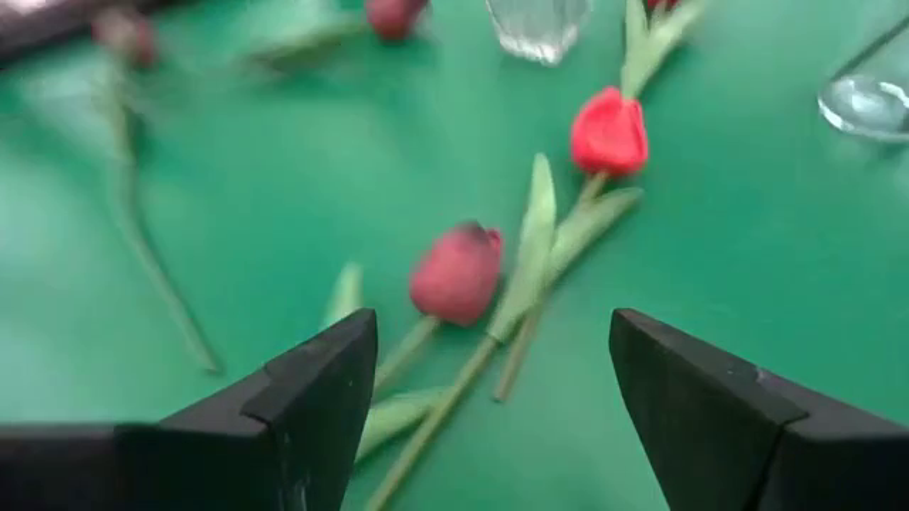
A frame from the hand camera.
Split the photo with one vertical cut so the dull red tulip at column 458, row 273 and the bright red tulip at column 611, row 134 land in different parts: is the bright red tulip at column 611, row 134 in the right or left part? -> right
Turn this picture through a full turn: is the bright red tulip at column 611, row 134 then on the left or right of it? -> right
